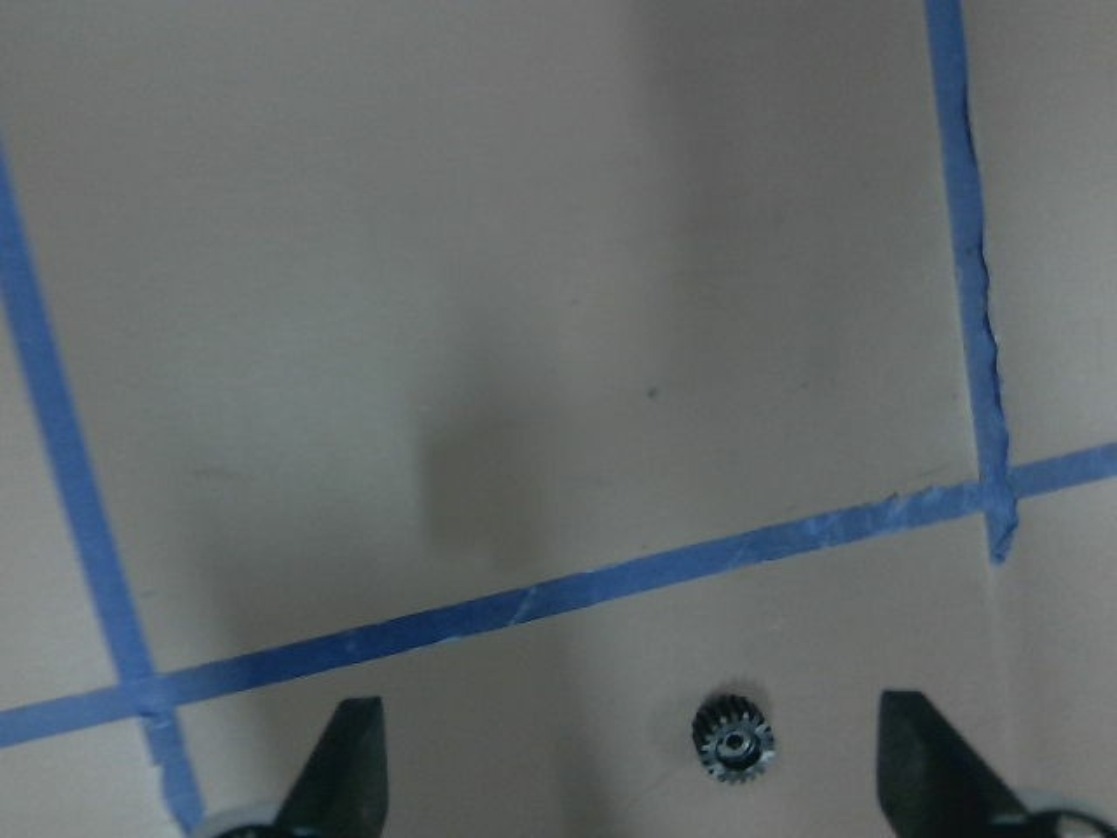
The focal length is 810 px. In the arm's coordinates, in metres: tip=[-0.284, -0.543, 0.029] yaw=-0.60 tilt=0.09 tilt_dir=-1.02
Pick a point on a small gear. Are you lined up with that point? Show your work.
Small gear: pixel (735, 741)
Going straight down, the gripper lands at: (602, 638)
Gap right in the picture: about 0.032 m
Gap up in the picture: about -0.028 m
Picture right, in the arm's axes = (cos(yaw), sin(yaw)) = (cos(-0.60), sin(-0.60)) = (0.825, -0.565)
Picture up, in the arm's axes = (-sin(yaw), cos(yaw)) = (0.565, 0.825)
Move = gap right * picture right + gap up * picture up = 0.032 * (0.825, -0.565) + (-0.028) * (0.565, 0.825) = (0.011, -0.041) m
Target = tip + move = (-0.284, -0.543) + (0.011, -0.041) = (-0.273, -0.584) m
Distance to move = sqrt(0.011^2 + (-0.041)^2) = 0.042 m
Lined up (within 0.02 m)? 0.042 >= 0.02, so no
